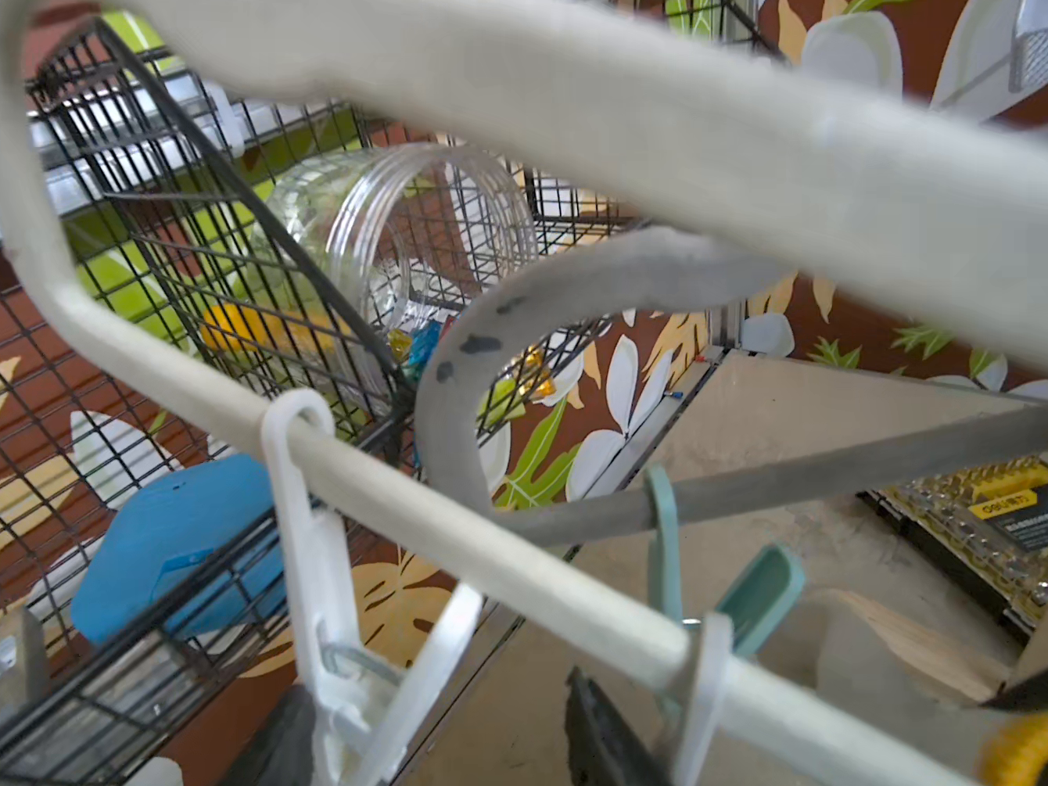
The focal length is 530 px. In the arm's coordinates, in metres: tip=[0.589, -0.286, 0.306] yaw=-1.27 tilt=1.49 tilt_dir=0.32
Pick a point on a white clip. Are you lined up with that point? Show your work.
White clip: at (365, 707)
Spot straight below the gripper: (446, 711)
Gap right in the image ≈ -0.013 m
Gap up in the image ≈ -0.003 m
Image right, in the arm's axes = (cos(yaw), sin(yaw)) = (cos(-1.27), sin(-1.27)) = (0.296, -0.955)
Image up, in the arm's axes = (-sin(yaw), cos(yaw)) = (0.955, 0.296)
Move = gap right × image right + gap up × image up = -0.013 × (0.296, -0.955) + (-0.003) × (0.955, 0.296) = (-0.007, 0.012) m
Target = tip + move = (0.589, -0.286) + (-0.007, 0.012) = (0.582, -0.274) m
Distance to move = √((-0.007)² + 0.012²) = 0.014 m
Lined up (within 0.02 m)? 0.014 < 0.02, so yes
